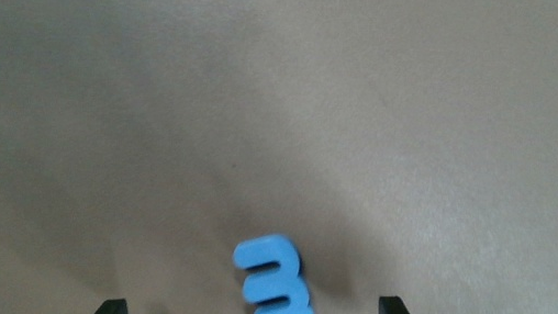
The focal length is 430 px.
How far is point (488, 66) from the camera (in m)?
0.165
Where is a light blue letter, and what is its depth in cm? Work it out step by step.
Location: (275, 287)
Edges: (243, 293), (303, 277)
Span in pixels = √((303 - 243)² + (293 - 277)²) = 62 px
Actual span ≈ 2.4 cm
Depth = focal length · actual span / span in pixels = 430 · 2.4 / 62 = 16.6 cm
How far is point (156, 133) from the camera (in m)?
0.169
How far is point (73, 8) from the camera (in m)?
0.168
